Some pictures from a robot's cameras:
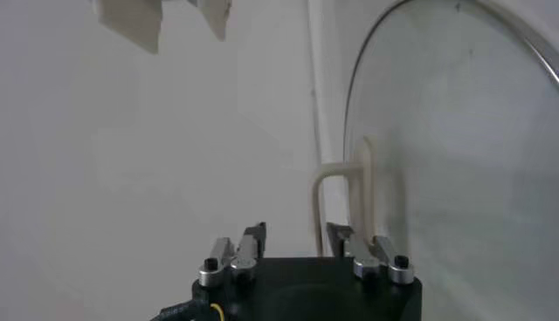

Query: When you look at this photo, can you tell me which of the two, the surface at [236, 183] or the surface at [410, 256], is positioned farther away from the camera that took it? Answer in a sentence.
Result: The surface at [236, 183] is deeper.
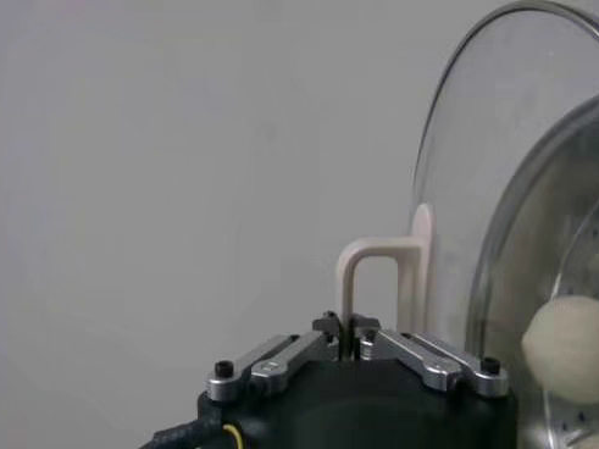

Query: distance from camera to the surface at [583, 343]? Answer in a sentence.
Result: I'd say 10.3 inches.
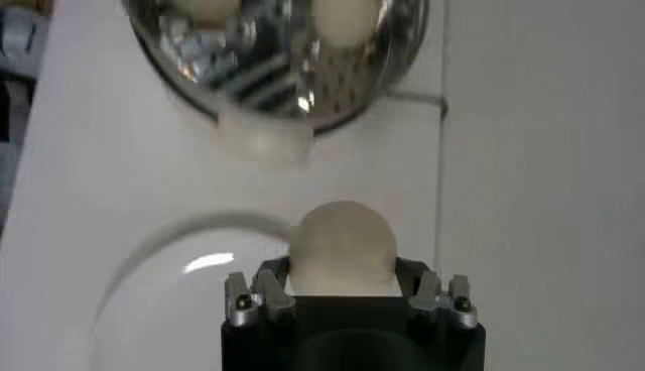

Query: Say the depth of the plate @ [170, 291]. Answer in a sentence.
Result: I'd say 16.8 inches.
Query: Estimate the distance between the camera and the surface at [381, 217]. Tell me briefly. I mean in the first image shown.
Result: Looks like 10.5 inches.
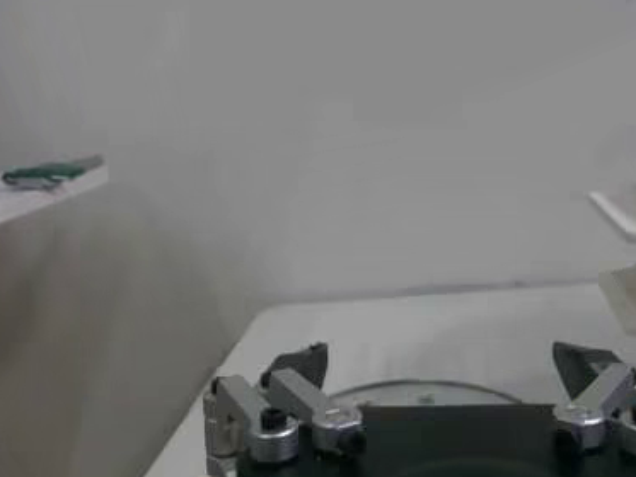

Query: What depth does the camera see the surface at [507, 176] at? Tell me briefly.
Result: Maybe 25.1 inches.
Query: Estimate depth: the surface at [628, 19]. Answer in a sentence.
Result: Its depth is about 21.8 inches.
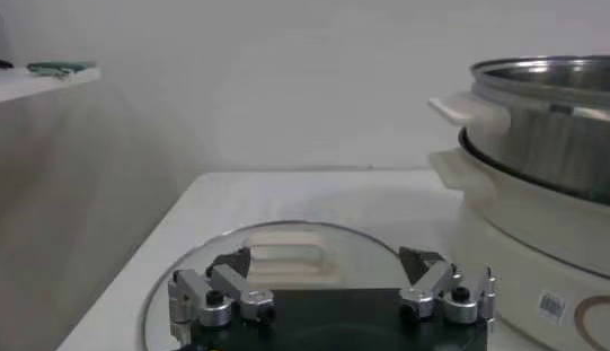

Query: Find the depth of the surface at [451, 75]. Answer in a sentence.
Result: It's about 25.1 inches away.
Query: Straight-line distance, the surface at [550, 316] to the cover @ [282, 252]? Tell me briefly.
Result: Estimated: 9.1 inches.
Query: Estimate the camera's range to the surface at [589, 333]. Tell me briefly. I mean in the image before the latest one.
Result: 21.3 inches from the camera.
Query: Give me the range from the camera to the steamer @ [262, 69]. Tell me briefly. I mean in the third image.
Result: Looks like 13.7 inches.
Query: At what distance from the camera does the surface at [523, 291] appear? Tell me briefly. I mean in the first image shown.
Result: 4.7 inches.
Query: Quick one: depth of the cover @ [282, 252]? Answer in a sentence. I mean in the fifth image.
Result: The camera is 14.2 inches from the cover @ [282, 252].
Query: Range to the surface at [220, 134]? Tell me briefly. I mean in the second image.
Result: Roughly 21.7 inches from the viewpoint.
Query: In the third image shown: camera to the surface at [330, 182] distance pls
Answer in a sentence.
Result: I'd say 20.1 inches.
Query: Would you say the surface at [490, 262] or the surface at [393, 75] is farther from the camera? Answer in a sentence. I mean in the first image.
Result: The surface at [393, 75] is further.
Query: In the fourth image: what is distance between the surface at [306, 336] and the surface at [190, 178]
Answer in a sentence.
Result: It's about 9.6 inches.
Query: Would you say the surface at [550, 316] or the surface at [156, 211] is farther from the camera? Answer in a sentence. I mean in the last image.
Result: It's the surface at [156, 211].
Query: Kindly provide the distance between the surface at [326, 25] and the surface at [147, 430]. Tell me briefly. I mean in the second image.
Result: approx 24.3 inches
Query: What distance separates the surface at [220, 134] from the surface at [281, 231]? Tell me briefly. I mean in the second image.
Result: About 6.1 inches.
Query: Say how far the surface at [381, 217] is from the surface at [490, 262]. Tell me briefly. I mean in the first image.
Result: About 5.2 inches.
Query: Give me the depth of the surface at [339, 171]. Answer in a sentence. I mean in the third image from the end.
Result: That's 20.4 inches.
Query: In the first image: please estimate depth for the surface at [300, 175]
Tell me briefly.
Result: Roughly 22.2 inches.
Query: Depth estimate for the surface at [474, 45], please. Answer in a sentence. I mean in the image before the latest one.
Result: The depth is 23.5 inches.
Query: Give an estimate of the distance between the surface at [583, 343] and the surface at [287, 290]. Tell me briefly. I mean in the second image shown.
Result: ~14.4 inches
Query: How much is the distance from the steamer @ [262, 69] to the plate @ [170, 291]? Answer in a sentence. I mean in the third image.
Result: It's about 11.9 inches.
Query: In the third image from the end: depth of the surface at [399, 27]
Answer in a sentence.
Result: That's 13.4 inches.
